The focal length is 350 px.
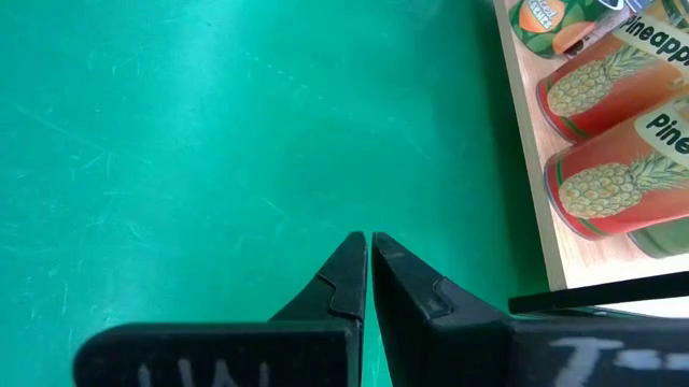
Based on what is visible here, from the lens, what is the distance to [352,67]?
0.271m

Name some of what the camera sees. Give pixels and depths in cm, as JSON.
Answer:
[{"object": "green mat", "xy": [215, 129], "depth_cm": 20.4}]

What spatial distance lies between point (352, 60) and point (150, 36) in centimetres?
14.0

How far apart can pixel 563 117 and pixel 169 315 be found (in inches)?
11.09

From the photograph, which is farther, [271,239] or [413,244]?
[413,244]

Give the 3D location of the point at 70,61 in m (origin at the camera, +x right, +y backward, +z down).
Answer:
(-0.146, -0.186, -0.071)

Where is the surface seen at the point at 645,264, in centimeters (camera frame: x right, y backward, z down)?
(21.3, -24.5, 5.0)

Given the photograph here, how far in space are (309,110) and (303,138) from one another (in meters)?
0.024

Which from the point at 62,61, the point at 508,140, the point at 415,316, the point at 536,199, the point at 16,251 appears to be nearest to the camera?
the point at 415,316

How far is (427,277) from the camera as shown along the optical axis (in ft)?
0.246

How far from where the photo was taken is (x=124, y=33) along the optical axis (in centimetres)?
20.5

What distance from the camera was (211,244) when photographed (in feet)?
0.584

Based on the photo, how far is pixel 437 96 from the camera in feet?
0.976

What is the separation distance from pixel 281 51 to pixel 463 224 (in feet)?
0.587

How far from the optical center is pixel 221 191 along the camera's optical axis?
19.1cm

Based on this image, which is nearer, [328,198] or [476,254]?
[328,198]

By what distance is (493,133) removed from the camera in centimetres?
30.6

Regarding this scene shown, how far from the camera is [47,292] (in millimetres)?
144
